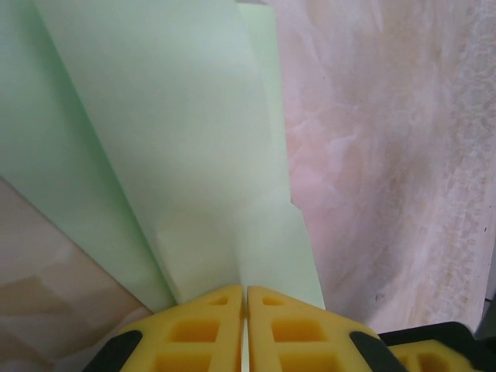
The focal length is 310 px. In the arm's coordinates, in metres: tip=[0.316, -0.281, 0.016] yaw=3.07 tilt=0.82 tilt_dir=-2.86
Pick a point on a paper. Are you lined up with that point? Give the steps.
Paper: pixel (54, 160)
Going straight down, the gripper lands at: (237, 295)
Offset right in the image ≈ -0.046 m
Offset up in the image ≈ 0.046 m
Image right, in the arm's axes = (cos(yaw), sin(yaw)) = (cos(3.07), sin(3.07)) = (-0.997, 0.072)
Image up, in the arm's axes = (-sin(yaw), cos(yaw)) = (-0.072, -0.997)
Move = offset right · image right + offset up · image up = -0.046 · (-0.997, 0.072) + 0.046 · (-0.072, -0.997) = (0.043, -0.049) m
Target = tip + move = (0.316, -0.281) + (0.043, -0.049) = (0.359, -0.330) m
Distance to move = √(0.043² + (-0.049)²) = 0.065 m
Lined up (within 0.02 m)? 0.065 ≥ 0.02, so no
